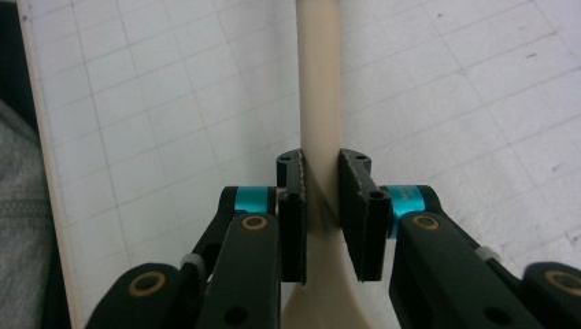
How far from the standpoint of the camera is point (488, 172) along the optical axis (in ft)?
0.399

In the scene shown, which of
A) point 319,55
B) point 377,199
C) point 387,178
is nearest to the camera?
point 377,199

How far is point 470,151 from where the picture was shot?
0.408ft

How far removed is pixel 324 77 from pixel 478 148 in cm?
7.5

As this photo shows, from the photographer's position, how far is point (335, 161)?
0.104m

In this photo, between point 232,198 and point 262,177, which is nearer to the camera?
point 232,198

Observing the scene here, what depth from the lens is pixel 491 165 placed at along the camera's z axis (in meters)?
0.122

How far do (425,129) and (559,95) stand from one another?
0.195 ft

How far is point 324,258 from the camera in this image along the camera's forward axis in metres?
0.099

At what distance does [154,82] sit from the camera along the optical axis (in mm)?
145

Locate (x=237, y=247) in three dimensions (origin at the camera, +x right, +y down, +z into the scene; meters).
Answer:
(-0.011, 0.017, 0.061)

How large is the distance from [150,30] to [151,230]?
0.102 meters

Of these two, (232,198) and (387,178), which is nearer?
(232,198)

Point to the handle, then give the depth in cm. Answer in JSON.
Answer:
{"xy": [319, 103], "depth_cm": 10.2}

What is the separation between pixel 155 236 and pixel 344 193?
3.29 inches

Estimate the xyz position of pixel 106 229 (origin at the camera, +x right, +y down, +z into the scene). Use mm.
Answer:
(-80, 28, 129)

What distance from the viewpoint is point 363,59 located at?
139 mm

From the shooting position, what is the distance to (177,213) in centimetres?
12.8
